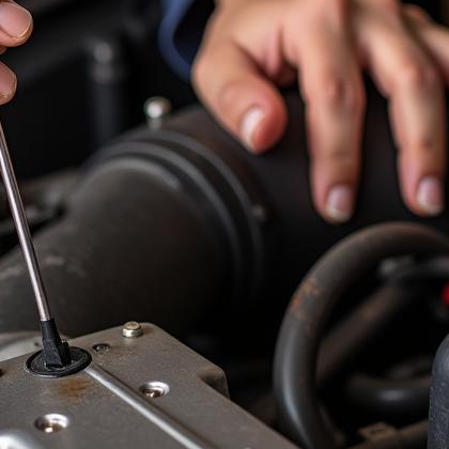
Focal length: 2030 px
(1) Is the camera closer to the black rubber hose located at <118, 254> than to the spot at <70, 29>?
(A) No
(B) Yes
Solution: (B) Yes
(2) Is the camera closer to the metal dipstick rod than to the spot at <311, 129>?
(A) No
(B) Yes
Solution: (B) Yes
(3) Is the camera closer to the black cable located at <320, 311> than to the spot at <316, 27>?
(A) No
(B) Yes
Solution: (B) Yes
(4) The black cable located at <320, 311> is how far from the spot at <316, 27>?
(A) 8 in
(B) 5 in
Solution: (A) 8 in
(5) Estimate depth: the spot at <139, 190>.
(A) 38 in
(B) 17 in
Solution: (A) 38 in
